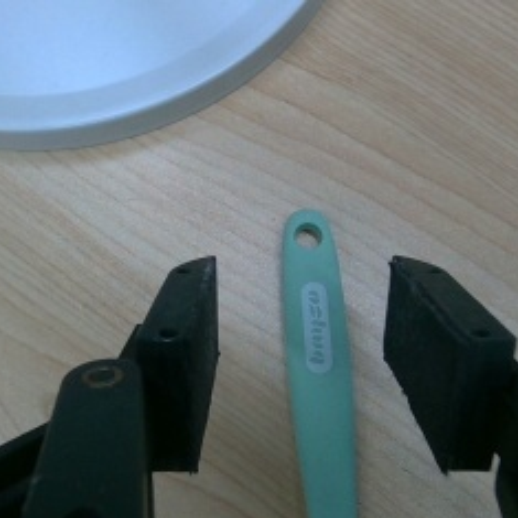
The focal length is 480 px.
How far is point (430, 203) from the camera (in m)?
0.15
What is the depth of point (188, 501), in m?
0.13
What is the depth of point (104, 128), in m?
0.15
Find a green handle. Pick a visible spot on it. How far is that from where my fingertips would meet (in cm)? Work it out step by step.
Where the fingertips would meet: pixel (301, 292), depth ≈ 11.2 cm
Green handle: pixel (314, 305), depth ≈ 13.4 cm
Ahead = object depth − fingertip depth = 13.4 − 11.2 = 2.2 cm
Right of the fingertips ≈ 0.5 cm
Down from the fingertips ≈ 0.5 cm
Total distance = √(ahead² + right² + down²) = √(2.2² + 0.5² + 0.5²) = 2.3 cm
